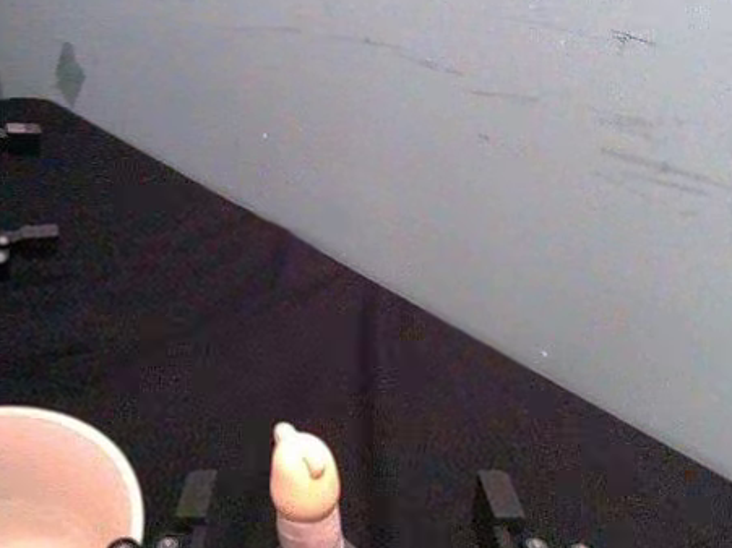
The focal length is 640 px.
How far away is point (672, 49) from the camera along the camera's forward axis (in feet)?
1.113

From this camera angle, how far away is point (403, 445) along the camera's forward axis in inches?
14.69

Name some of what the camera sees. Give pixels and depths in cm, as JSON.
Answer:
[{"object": "stirring spoon", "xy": [301, 524], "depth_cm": 15.7}]

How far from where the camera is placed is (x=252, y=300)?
0.473m

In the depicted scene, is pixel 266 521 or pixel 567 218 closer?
pixel 266 521

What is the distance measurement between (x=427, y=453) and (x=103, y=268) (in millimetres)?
289

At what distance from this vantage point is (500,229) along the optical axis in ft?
1.443

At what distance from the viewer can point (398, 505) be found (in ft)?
1.110

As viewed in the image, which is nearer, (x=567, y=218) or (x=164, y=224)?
(x=567, y=218)

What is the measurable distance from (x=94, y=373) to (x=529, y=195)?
29.8 cm

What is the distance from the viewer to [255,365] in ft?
1.361

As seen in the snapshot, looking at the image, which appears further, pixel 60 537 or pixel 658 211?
pixel 658 211

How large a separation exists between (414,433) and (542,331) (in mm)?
125

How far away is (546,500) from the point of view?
0.354 metres

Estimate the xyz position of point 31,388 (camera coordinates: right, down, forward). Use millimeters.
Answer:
(-204, 70, 373)

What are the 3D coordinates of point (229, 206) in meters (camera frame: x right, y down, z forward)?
(-0.128, -0.063, 0.593)

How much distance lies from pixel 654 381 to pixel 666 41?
200 millimetres

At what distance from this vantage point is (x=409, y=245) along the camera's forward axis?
0.495 meters
